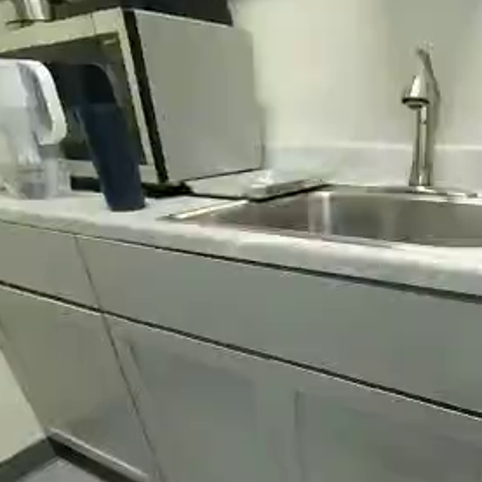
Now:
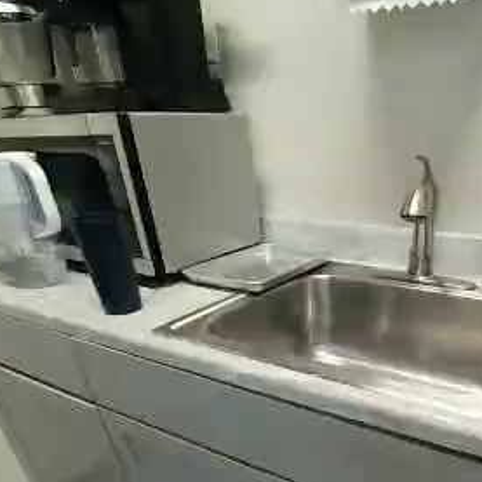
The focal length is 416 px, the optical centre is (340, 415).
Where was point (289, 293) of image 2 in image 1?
[291, 206]
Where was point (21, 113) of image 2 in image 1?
[27, 26]
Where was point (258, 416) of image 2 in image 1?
[261, 292]
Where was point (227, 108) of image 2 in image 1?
[230, 22]
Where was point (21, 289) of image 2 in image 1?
[26, 200]
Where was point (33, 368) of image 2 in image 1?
[39, 280]
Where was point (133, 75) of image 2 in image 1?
out of view
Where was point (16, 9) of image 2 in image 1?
out of view
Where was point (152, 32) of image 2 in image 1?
out of view
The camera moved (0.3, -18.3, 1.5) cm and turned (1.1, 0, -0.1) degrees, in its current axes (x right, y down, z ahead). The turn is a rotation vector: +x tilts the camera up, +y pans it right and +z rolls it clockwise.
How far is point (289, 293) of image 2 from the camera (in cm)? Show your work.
In image 1: (291, 206)
Lens distortion: small
With the camera's turn undone = (291, 206) rotated by (-1.1, 0, 0.1) degrees = (292, 216)
Disparity in y = 216 − 293 = -77 px
Pixels from centre = 216 − 415 = -199 px
Depth = (focal length × move down − pixels from centre × move ahead) ÷ disparity = (416 × (-18.3) − (-199) × 1.5) ÷ (-77) = (-7612.8 − (-298.5)) ÷ (-77) = -7314.3 ÷ (-77) = 95.0 cm
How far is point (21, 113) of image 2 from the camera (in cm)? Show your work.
In image 1: (27, 26)
Lens distortion: too large to triangulate
Depth ≈ 88.6 cm
